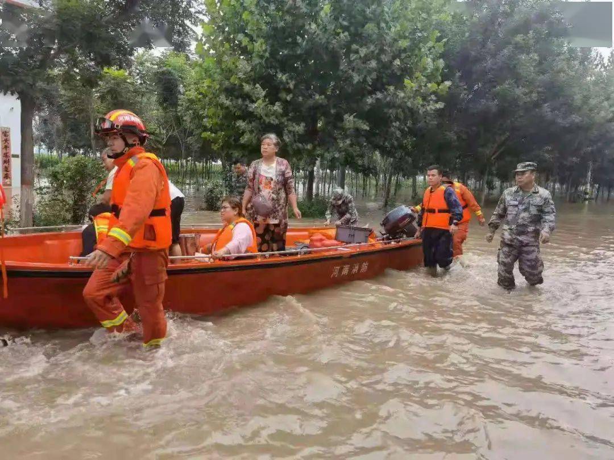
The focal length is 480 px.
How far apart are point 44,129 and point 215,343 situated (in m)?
44.7

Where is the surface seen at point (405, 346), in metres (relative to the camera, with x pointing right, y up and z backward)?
(0.89, -1.06, -4.40)

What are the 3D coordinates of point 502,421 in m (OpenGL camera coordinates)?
(1.24, -1.21, -3.08)

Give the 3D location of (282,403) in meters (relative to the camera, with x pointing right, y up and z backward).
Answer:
(-0.16, -1.16, -3.22)

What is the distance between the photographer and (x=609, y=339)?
475cm

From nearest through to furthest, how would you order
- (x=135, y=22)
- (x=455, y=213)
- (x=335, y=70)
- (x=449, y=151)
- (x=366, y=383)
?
(x=366, y=383), (x=455, y=213), (x=135, y=22), (x=335, y=70), (x=449, y=151)

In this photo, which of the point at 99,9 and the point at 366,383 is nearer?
the point at 366,383

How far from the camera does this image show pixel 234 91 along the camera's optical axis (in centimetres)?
1281

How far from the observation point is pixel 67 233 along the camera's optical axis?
531 cm

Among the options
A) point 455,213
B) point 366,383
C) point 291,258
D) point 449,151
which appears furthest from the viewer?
point 449,151

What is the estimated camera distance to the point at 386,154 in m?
15.7

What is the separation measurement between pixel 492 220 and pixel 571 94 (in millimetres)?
17345

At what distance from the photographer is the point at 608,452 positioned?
2.76 m

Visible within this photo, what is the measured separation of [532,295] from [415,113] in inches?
348

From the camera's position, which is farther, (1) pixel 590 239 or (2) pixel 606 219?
(2) pixel 606 219

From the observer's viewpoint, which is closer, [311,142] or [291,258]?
[291,258]

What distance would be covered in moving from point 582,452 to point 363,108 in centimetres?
1154

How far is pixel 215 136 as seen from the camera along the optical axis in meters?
13.7

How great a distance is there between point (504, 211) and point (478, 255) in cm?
388

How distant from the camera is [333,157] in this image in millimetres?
13297

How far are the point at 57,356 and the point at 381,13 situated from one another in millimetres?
11883

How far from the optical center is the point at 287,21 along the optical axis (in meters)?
12.5

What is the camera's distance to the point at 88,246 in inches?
177
